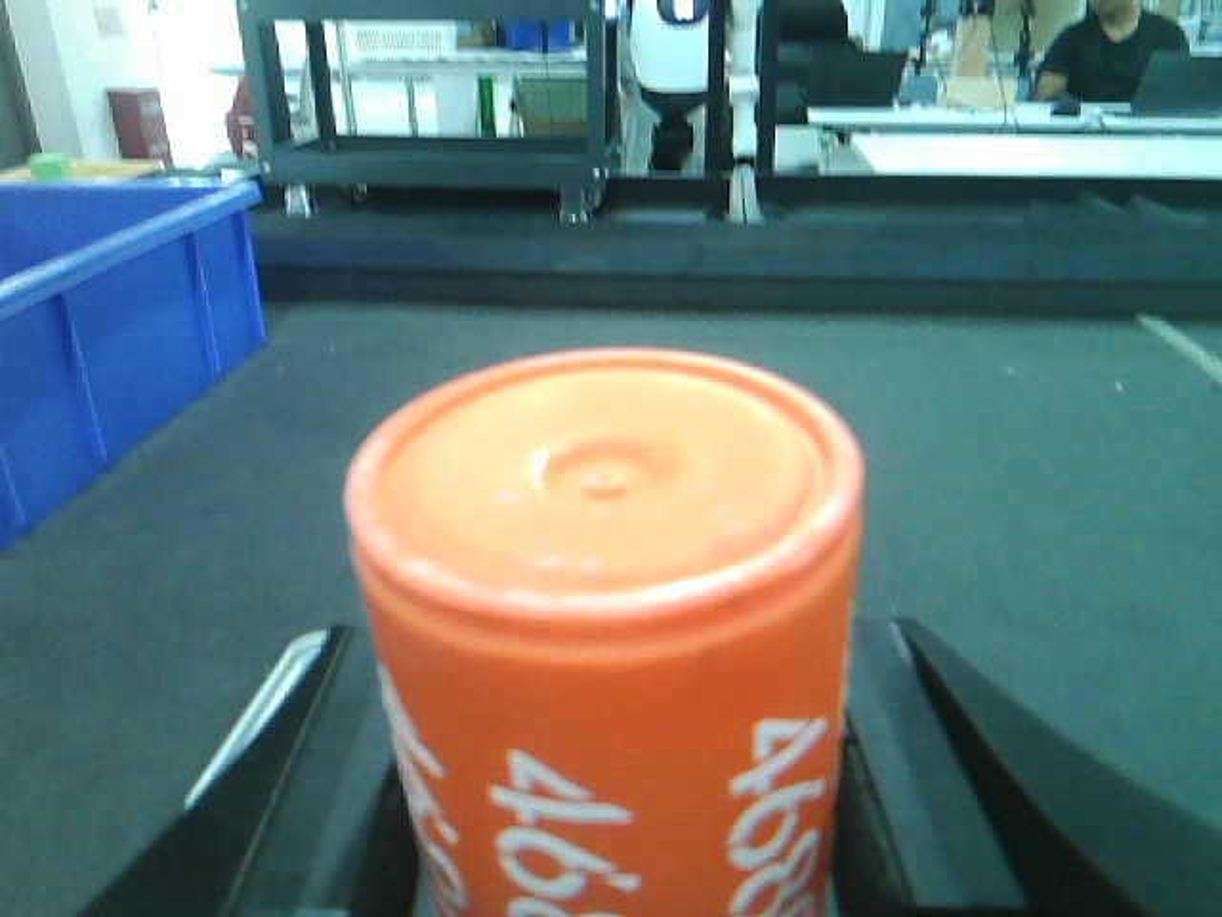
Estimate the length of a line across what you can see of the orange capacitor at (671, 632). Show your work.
Real size ≈ 3.9 cm
Edge pixels: (373, 632), (850, 632)
Size in the image = 850 − 373 = 477 px
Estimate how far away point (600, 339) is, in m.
1.06
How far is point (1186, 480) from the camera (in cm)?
73.6
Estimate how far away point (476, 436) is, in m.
0.09
